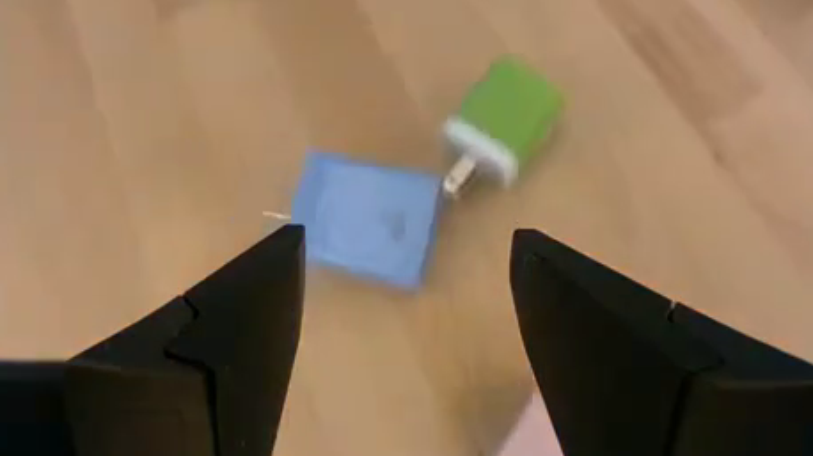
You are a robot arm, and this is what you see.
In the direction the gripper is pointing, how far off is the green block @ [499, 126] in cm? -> 11.0 cm
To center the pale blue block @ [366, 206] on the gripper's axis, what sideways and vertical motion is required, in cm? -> left: 0.5 cm, down: 4.1 cm
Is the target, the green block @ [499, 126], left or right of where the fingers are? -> right
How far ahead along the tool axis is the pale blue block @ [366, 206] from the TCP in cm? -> 10.7 cm
